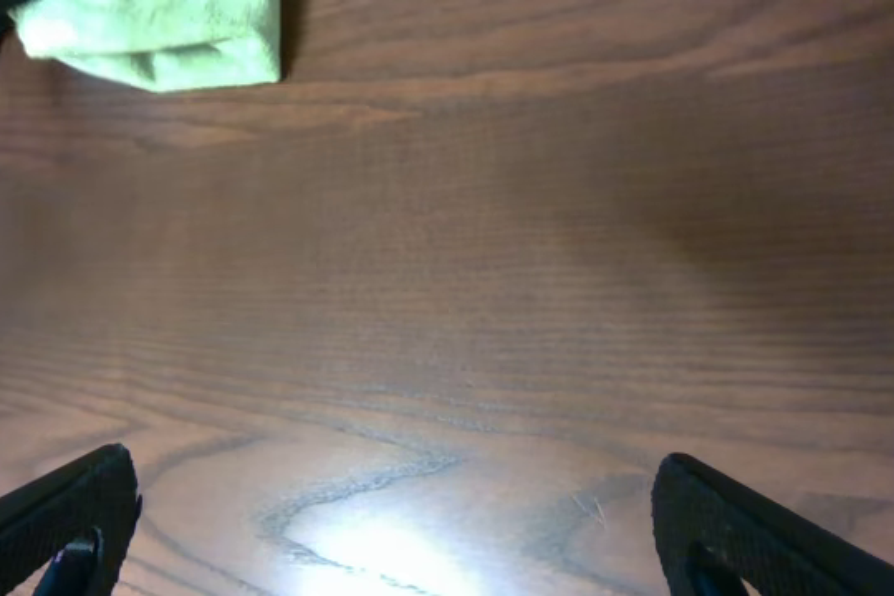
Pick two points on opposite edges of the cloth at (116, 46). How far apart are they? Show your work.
Actual span ≈ 14.0 cm
Opposite edges: (25, 46), (278, 46)
Apparent span = 278 − 25 = 253 px
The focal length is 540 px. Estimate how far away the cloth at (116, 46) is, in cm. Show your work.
Distance from the camera = focal length × actual span ÷ apparent span = 540 × 14.0 ÷ 253 = 29.9 cm
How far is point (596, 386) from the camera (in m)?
0.24
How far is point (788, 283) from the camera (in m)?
0.22
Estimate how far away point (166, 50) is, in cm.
32.4
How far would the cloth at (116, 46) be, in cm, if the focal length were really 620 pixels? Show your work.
Distance from the camera = focal length × actual span ÷ apparent span = 620 × 14.0 ÷ 253 = 34.3 cm
